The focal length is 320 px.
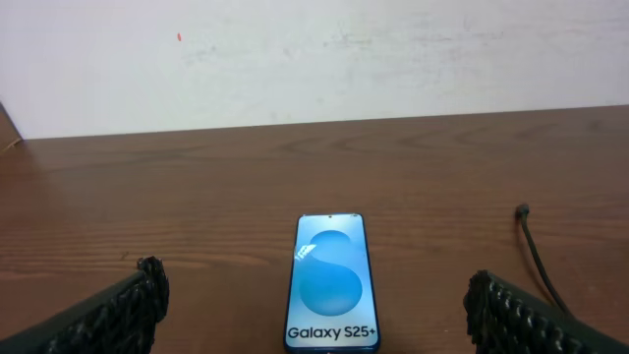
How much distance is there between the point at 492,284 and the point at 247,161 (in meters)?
0.439

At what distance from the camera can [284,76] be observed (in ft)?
1.846

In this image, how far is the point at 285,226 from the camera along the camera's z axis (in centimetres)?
36.5

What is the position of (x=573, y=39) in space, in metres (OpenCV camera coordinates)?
(0.445, -0.239, 0.548)

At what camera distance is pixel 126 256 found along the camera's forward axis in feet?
1.101

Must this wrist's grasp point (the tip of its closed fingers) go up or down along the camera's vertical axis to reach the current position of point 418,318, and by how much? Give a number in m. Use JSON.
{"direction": "down", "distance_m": 0.082}

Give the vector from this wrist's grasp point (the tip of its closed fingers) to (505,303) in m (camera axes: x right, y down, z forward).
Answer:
(0.048, -0.002, -0.016)

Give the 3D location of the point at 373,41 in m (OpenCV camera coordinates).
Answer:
(0.096, -0.230, 0.539)

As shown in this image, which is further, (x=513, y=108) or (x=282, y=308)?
(x=513, y=108)

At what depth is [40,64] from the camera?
0.537 meters

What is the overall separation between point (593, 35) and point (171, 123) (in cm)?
76.6

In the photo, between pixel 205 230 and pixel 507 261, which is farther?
pixel 205 230

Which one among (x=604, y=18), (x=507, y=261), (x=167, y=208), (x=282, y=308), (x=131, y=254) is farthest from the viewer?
(x=604, y=18)

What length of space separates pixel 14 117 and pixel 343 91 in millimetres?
607

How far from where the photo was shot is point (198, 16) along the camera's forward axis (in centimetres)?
51.0

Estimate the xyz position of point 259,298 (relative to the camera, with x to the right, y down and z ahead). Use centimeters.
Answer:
(-5.1, 10.8, 28.5)

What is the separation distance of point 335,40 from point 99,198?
1.406ft

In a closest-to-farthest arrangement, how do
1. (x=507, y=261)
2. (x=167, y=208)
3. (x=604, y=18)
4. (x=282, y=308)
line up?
1. (x=282, y=308)
2. (x=507, y=261)
3. (x=167, y=208)
4. (x=604, y=18)

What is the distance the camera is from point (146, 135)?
1.955ft

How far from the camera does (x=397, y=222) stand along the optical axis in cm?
36.2

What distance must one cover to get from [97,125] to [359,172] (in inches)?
19.72

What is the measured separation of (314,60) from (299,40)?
0.040 meters

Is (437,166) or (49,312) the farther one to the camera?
(437,166)

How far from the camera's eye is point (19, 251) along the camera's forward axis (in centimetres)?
34.8

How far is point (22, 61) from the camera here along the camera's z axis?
1.752 feet

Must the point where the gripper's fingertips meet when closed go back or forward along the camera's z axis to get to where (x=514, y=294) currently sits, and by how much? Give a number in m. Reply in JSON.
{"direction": "back", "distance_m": 0.018}

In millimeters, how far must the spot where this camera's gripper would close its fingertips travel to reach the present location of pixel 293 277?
207
